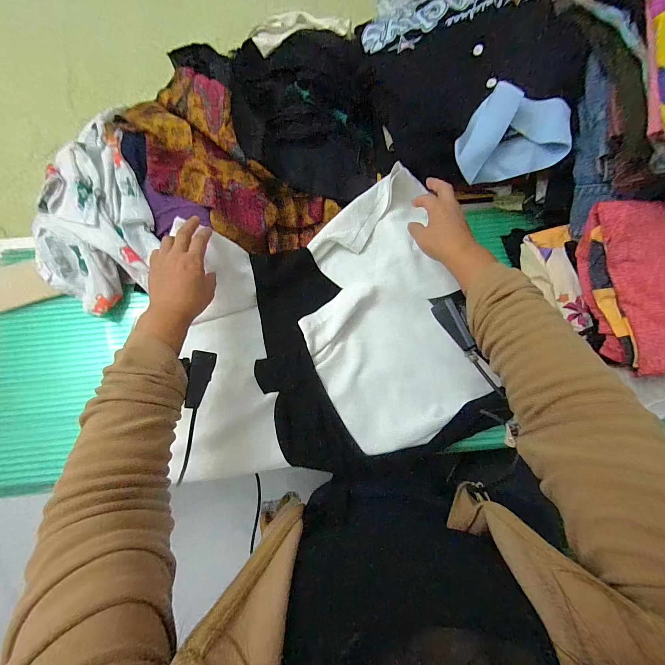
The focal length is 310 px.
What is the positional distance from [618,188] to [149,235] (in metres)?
0.680

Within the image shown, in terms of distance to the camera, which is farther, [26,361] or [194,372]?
[26,361]

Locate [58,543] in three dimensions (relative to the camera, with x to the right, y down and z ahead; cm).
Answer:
(-20.6, 15.9, 23.0)

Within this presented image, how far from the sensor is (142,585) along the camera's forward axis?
22.7cm

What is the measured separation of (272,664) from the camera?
169 mm

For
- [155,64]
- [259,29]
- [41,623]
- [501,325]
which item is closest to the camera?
[41,623]

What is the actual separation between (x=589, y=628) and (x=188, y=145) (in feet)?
2.024

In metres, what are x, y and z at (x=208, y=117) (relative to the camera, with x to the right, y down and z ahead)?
(-0.178, -0.310, 0.441)

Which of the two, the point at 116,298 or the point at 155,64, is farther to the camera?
the point at 155,64

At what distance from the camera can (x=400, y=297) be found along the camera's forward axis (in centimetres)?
50.8

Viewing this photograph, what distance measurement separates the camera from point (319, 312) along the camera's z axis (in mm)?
500

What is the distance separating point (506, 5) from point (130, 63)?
2.602 ft

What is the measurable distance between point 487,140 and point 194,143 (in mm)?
424

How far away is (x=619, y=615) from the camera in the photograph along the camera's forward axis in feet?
0.509

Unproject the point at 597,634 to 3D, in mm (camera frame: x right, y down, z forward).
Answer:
(136, 154, 156)

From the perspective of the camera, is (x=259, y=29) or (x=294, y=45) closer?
(x=294, y=45)

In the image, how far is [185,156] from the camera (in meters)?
0.447

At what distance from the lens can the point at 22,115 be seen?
0.684m

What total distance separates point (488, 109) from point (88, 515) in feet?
2.157

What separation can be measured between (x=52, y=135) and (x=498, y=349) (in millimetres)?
992

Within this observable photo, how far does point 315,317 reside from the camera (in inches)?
19.19

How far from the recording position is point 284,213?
1.689 feet

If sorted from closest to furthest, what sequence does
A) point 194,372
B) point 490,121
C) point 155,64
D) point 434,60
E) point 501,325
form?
point 501,325 < point 194,372 < point 490,121 < point 434,60 < point 155,64
